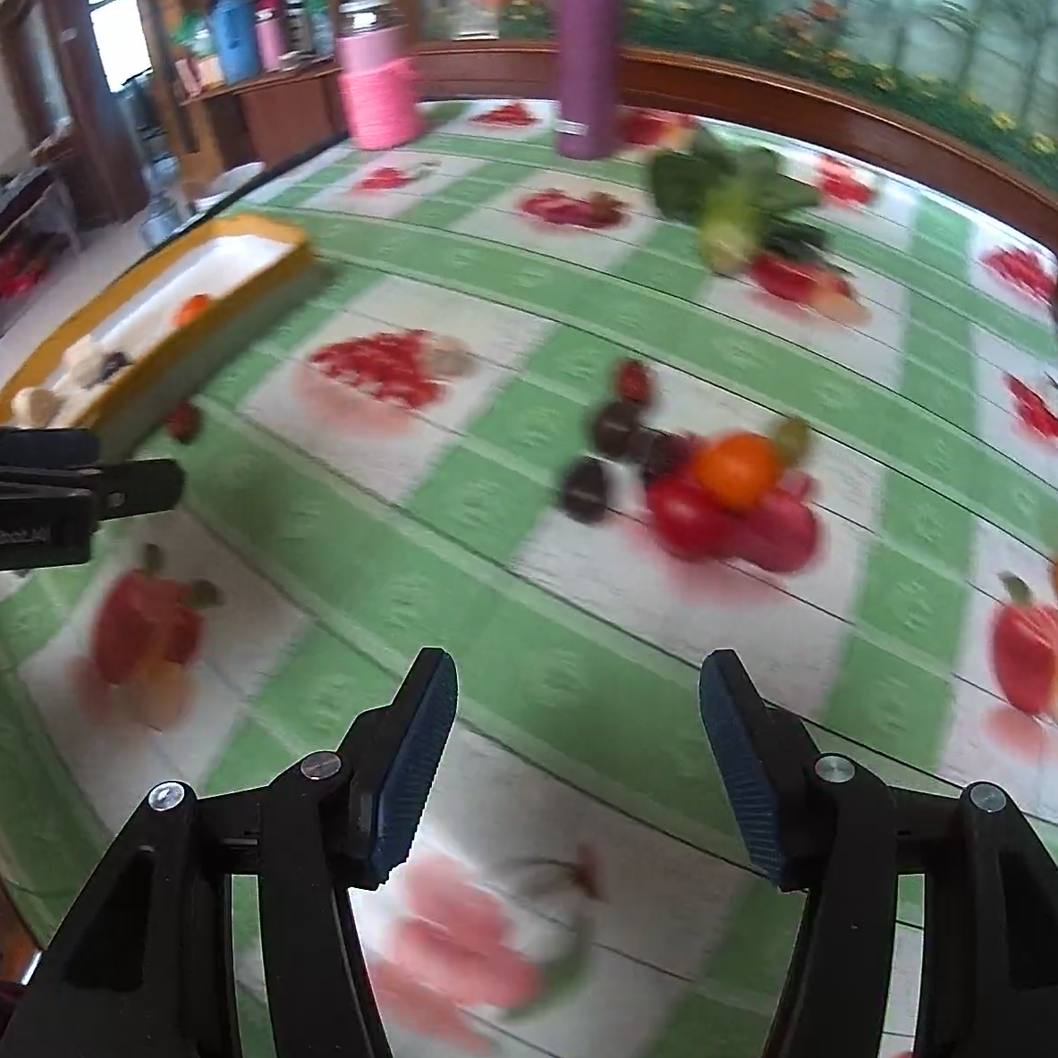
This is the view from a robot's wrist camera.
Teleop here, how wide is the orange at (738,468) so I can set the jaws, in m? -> 0.030
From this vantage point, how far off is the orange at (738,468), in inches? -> 8.3
